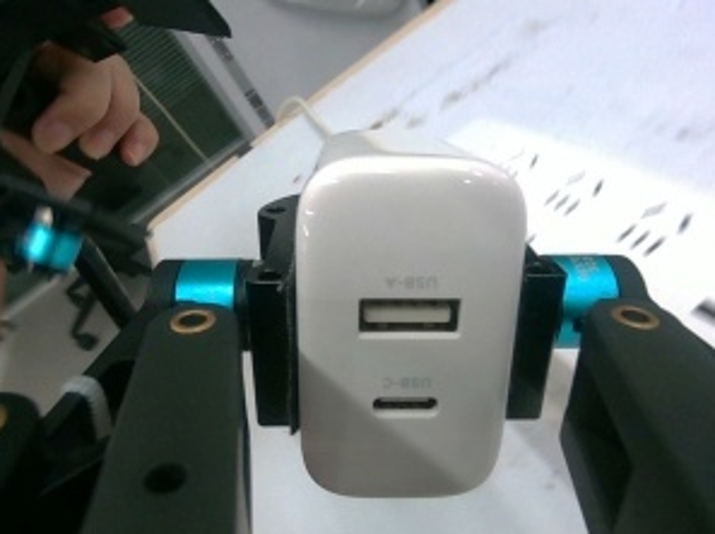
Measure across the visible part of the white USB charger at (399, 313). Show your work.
Actual size ≈ 3.4 cm
Edge pixels: (297, 313), (516, 313)
Apparent size = 516 − 297 = 219 px
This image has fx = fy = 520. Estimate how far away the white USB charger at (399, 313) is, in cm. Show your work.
Distance from the camera = focal length × actual size ÷ apparent size = 520 × 3.4 ÷ 219 = 8.1 cm
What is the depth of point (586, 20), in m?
0.40
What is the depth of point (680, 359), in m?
0.07
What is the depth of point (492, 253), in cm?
7.9
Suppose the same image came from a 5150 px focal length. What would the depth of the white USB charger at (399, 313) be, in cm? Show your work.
Distance from the camera = focal length × actual size ÷ apparent size = 5150 × 3.4 ÷ 219 = 80.0 cm
